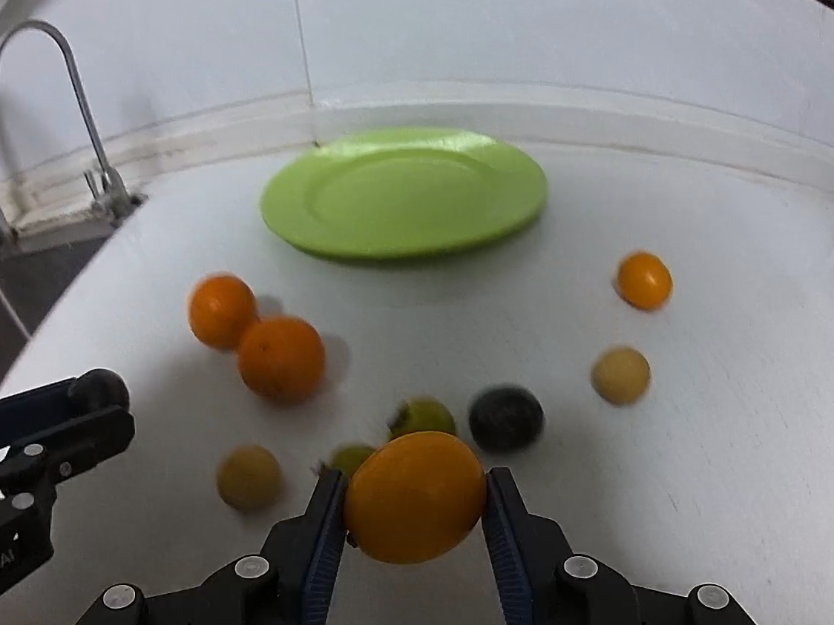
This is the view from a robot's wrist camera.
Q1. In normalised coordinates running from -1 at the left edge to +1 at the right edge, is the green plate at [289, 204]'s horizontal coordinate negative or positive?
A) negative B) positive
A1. A) negative

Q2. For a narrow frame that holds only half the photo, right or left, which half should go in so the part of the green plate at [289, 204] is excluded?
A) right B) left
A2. A) right

